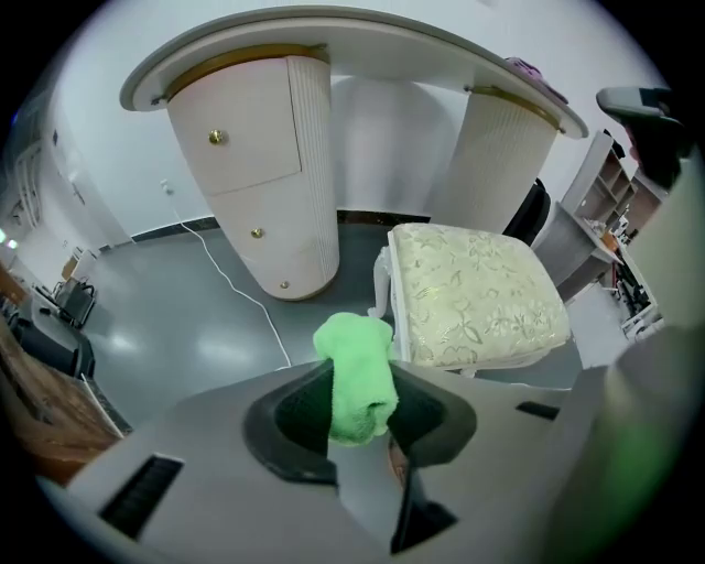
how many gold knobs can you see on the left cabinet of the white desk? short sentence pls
There are three gold knobs on it.
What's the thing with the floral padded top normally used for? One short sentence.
It's normally used for sitting on.
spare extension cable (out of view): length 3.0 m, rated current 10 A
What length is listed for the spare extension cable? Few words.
3.0 m
what's the real distance the surface at (255, 182) to the spot at (358, 376)
In centimeters, please. Round it. Digits only.
36
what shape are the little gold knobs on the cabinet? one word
Round
